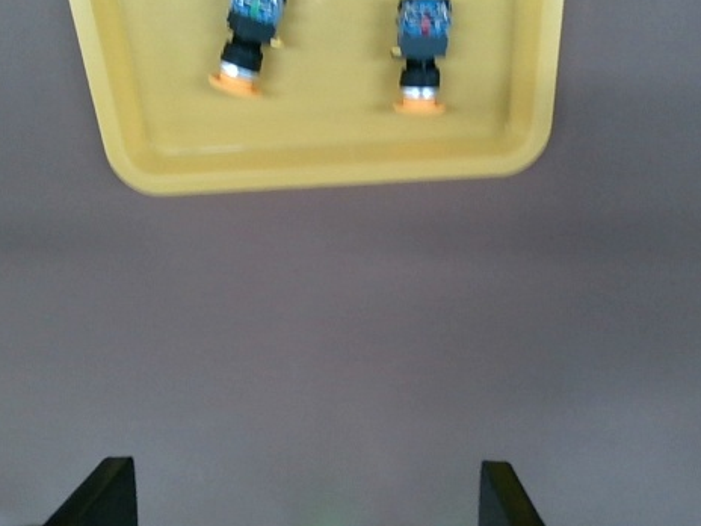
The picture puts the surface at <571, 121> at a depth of 45.9 centimetres.
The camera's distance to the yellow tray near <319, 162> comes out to 45.2 centimetres.
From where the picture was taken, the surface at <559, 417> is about 59.3 centimetres away.
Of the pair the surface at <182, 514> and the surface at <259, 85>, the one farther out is the surface at <182, 514>.
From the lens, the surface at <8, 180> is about 47.0 centimetres away.
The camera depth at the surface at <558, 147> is 46.8 centimetres.
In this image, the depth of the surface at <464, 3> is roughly 42.2 centimetres.
